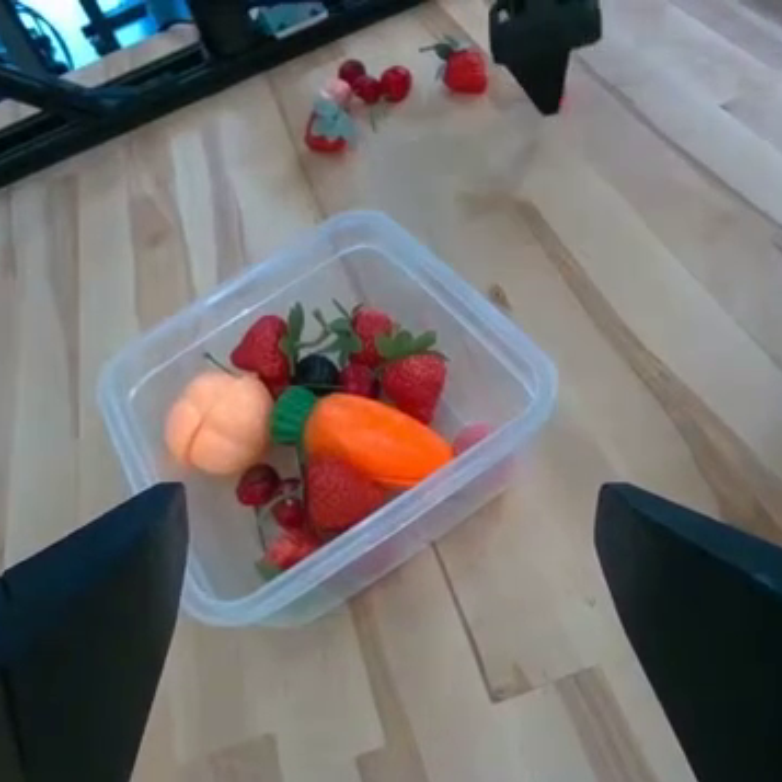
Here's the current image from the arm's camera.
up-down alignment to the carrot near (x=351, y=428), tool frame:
72 millimetres down
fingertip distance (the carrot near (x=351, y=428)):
213 millimetres
